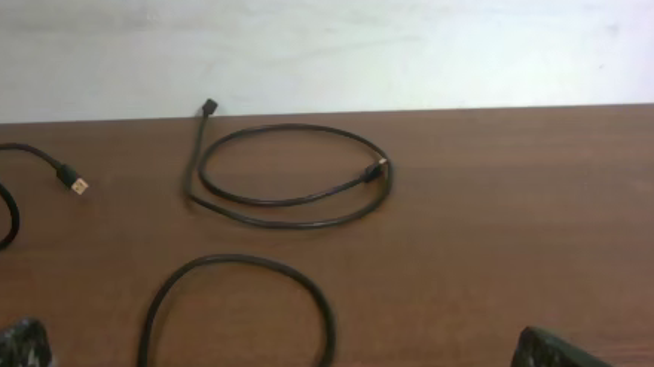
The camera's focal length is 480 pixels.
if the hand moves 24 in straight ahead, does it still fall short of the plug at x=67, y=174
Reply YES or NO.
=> NO
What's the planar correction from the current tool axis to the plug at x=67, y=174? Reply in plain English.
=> To line the gripper up with the plug at x=67, y=174 in its own frame, it should move 8.5 in to the left and 5.1 in down.
